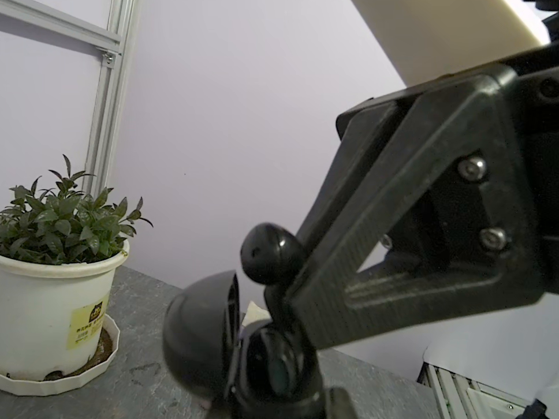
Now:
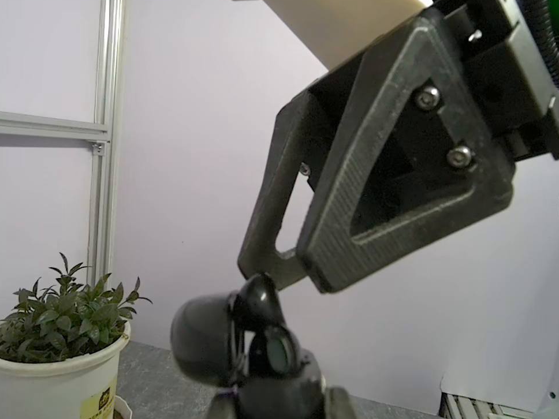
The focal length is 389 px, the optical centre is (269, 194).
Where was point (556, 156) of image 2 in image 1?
moved
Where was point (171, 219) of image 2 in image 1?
[177, 148]
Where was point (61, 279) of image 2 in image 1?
[61, 183]
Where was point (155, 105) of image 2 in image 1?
[175, 24]
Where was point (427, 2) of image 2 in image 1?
moved
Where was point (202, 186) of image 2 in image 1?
[214, 118]
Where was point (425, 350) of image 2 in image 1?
hidden
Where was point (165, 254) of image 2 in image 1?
[165, 184]
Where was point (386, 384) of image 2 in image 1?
[370, 346]
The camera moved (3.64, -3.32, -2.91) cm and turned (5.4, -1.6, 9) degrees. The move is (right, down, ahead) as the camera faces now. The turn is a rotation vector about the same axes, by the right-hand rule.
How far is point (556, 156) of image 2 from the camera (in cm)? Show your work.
Match in image 1: it moved, so can't triangulate
Estimated depth ≈ 11.6 cm
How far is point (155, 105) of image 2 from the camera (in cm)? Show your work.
Match in image 1: (175, 24)
Lens distortion: small, but non-square pixels can throw off triangulation
Estimated depth ≈ 80.2 cm
